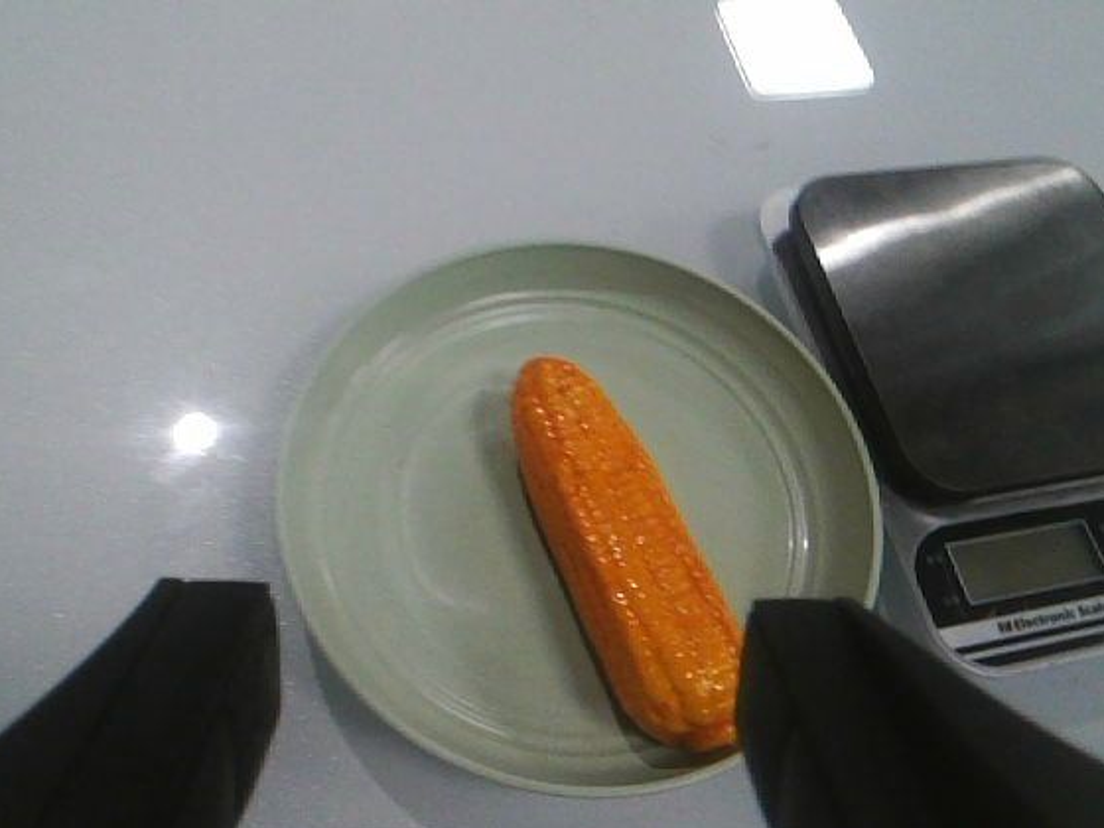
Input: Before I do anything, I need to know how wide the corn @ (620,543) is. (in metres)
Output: 0.041 metres
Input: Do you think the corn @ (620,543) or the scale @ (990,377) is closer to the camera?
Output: the corn
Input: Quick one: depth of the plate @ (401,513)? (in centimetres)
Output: 32.2 centimetres
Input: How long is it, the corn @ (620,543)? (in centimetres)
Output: 13.3 centimetres
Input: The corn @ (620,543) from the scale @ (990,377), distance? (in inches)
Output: 6.1 inches
